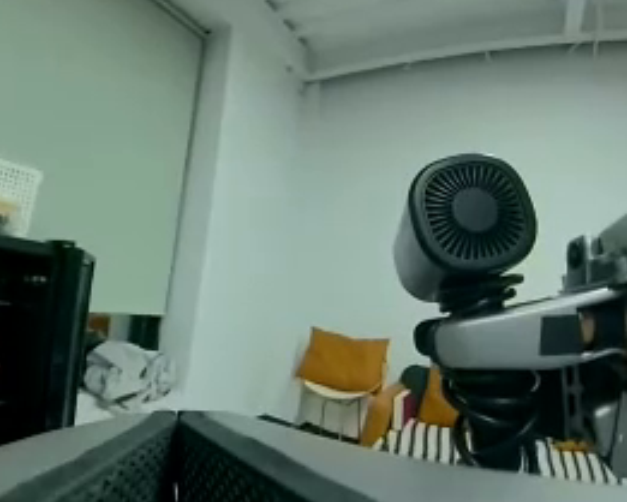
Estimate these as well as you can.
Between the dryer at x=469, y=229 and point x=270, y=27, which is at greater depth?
point x=270, y=27
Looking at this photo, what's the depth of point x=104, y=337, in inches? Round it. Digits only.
77
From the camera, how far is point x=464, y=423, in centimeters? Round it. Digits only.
23
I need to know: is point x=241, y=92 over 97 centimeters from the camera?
yes
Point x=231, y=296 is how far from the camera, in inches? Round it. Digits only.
84
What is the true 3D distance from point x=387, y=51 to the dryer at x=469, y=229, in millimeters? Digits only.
2933
